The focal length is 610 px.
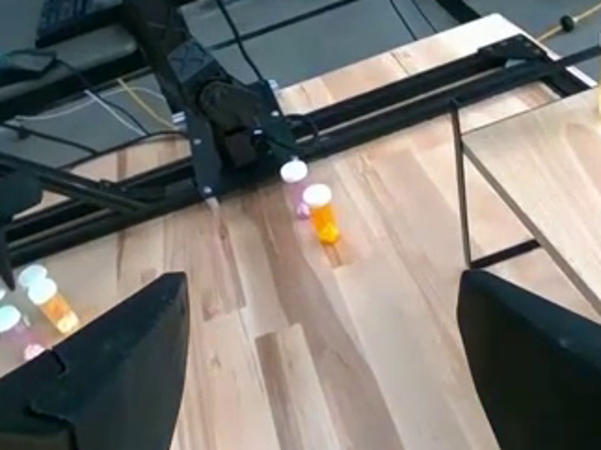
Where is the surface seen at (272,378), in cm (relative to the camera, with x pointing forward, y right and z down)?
(51.9, -2.4, 12.9)

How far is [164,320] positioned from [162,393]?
1.1 cm

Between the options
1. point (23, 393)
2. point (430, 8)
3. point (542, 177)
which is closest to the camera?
point (23, 393)

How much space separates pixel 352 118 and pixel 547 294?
0.337 m

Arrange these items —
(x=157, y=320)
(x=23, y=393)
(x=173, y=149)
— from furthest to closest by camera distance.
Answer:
1. (x=173, y=149)
2. (x=157, y=320)
3. (x=23, y=393)

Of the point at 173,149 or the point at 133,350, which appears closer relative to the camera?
the point at 133,350

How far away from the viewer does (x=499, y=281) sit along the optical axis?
10.1 cm

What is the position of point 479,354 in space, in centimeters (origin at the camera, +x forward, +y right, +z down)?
(9.9, 2.8, 2.1)

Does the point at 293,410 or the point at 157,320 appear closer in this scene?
the point at 157,320

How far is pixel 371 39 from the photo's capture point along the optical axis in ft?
8.673

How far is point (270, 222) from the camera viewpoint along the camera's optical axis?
26.03 inches

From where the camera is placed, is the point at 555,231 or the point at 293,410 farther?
the point at 293,410

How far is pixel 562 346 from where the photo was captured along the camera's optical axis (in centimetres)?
7.7

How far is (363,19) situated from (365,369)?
2.560m

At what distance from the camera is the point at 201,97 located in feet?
2.053

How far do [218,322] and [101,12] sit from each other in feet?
2.277

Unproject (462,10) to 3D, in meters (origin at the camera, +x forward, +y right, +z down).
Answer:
(2.619, 0.705, -0.942)

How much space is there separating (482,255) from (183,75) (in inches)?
13.54

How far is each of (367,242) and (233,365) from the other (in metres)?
0.178

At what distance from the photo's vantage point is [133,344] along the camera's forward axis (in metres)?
0.074

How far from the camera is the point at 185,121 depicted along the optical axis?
0.812 metres

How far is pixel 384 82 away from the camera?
0.805 m

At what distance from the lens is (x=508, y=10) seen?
254.3cm
